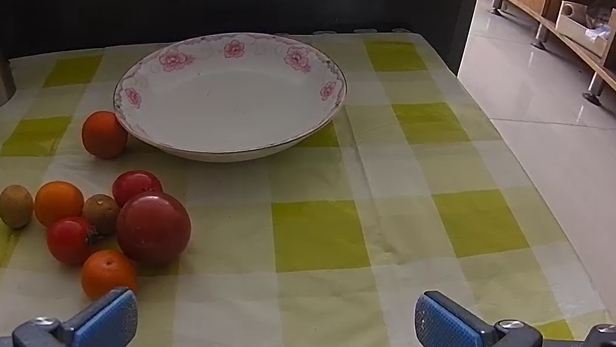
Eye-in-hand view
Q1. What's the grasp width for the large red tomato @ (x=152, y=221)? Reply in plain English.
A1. About 4.3cm.

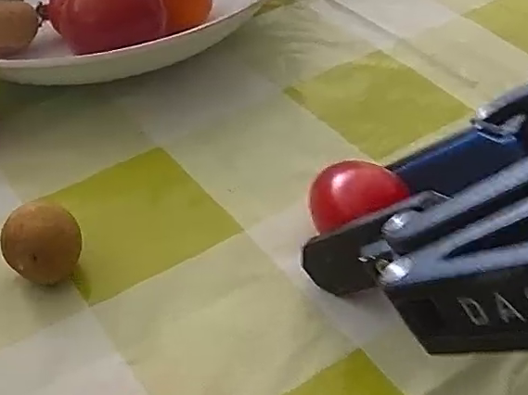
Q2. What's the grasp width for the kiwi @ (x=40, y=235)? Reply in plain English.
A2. About 2.5cm.

